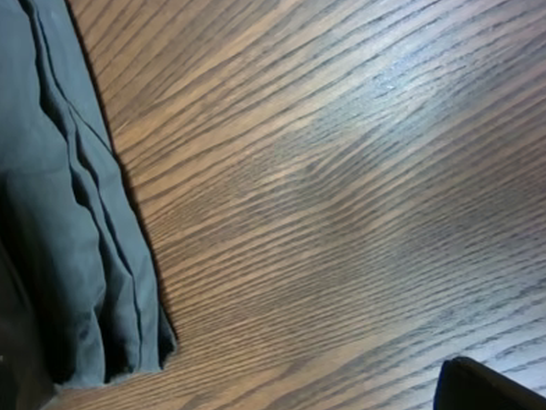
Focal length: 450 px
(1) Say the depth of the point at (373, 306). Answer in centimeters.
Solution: That's 23.3 cm.
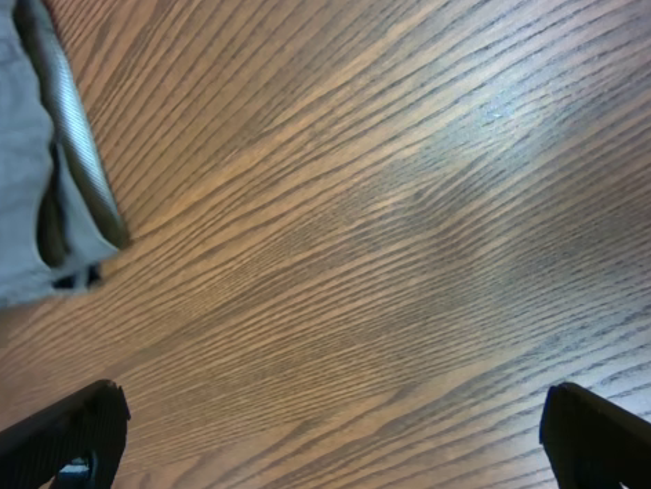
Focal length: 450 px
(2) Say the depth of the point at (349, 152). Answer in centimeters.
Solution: That's 23.5 cm.
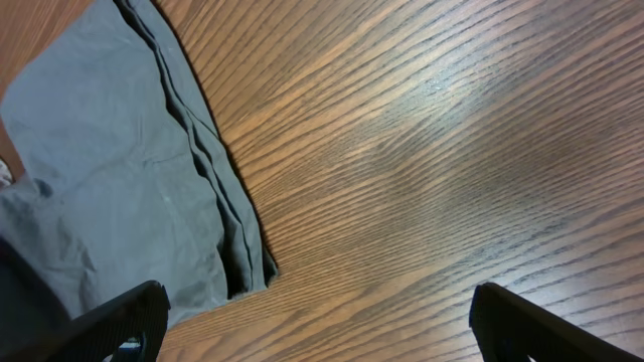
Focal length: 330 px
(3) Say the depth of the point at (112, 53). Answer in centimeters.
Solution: That's 31.3 cm.
